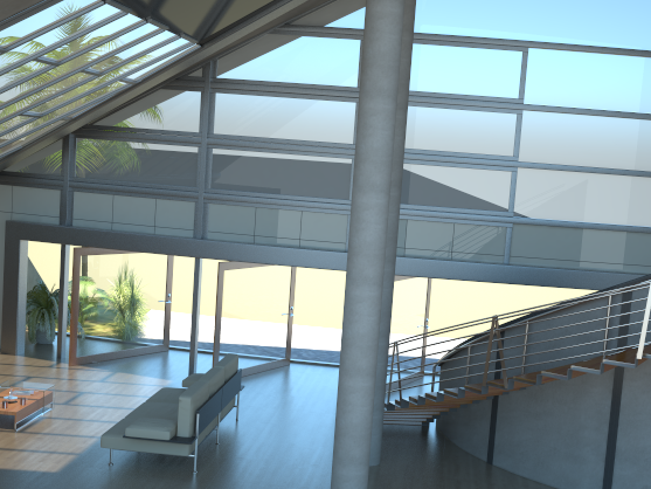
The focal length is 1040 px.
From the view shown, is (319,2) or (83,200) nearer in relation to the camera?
(319,2)

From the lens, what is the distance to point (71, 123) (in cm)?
1646

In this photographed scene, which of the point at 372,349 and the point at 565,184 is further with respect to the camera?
the point at 565,184

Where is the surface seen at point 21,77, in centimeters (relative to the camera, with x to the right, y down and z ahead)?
(-366, -201, 1274)

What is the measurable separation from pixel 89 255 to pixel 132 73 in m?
3.71

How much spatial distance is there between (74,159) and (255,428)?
610cm

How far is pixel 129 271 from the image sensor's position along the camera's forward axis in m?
18.1

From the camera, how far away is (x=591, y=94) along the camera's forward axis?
1619cm

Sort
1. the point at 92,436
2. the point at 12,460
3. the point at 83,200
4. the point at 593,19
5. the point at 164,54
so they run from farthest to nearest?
1. the point at 83,200
2. the point at 593,19
3. the point at 164,54
4. the point at 92,436
5. the point at 12,460

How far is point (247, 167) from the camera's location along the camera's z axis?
16814 millimetres

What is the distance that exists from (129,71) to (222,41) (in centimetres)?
143

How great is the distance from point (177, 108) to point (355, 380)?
8.02m

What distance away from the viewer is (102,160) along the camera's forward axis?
17.4 meters

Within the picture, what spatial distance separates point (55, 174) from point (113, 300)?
232 centimetres

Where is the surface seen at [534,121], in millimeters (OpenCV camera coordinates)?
(3290, -1936, 16246)

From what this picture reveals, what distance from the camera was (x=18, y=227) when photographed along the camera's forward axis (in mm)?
17635

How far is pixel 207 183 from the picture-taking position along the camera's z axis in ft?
55.6

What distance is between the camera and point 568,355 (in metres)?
12.2

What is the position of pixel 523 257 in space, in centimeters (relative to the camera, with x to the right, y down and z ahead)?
(315, 21, 1643)

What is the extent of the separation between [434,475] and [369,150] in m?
4.55

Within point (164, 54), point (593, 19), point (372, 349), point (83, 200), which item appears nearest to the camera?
point (372, 349)

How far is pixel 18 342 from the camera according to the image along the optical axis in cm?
1783

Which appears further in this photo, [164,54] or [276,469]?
[164,54]
